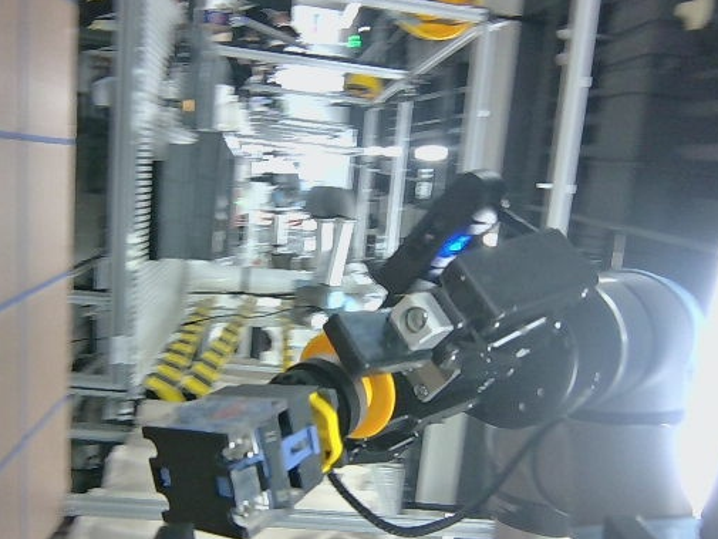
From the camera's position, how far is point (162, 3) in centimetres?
186.5

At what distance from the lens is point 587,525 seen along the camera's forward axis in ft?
1.346

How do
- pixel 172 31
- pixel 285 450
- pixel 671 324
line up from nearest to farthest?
1. pixel 285 450
2. pixel 671 324
3. pixel 172 31

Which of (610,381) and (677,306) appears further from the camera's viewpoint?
(677,306)

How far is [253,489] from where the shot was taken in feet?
0.664

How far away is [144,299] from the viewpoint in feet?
6.268

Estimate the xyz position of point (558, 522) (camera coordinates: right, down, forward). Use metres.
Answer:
(0.151, 0.192, 0.496)

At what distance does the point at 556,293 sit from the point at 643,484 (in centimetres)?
21.0

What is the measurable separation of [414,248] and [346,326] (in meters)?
0.155

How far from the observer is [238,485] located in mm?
197

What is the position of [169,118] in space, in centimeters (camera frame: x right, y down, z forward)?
(-59.9, -47.7, 209.4)

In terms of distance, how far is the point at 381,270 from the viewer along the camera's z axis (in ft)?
1.240

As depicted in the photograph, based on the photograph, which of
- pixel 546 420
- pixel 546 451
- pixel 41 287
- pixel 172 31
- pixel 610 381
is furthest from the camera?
pixel 172 31

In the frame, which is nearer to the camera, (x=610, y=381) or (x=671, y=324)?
(x=610, y=381)

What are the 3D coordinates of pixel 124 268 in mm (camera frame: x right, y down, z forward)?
(-612, -4, 1708)

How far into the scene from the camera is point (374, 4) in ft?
5.519

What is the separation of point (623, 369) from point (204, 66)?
81.88 inches

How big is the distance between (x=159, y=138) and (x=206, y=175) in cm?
22.1

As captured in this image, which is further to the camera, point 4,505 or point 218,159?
point 218,159

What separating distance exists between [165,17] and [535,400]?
6.299 ft

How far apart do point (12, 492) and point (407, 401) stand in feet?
3.120

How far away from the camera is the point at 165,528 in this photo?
0.452ft

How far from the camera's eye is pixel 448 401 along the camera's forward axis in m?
0.284
